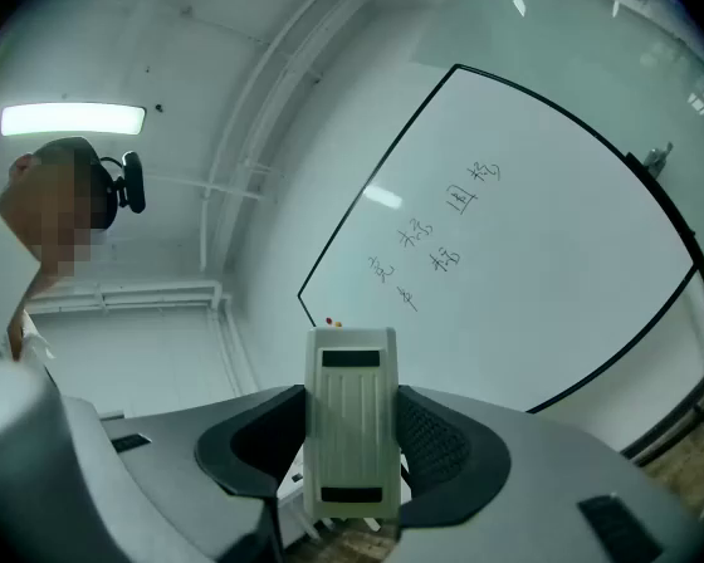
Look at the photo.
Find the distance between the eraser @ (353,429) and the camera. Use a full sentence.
The depth at the eraser @ (353,429) is 8.0 centimeters.

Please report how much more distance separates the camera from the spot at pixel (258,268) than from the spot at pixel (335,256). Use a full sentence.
Measured from the camera, the spot at pixel (258,268) sits behind the spot at pixel (335,256) by 126.3 centimeters.

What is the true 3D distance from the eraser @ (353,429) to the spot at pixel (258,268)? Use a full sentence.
Between the eraser @ (353,429) and the spot at pixel (258,268), the distance is 225.7 centimeters.

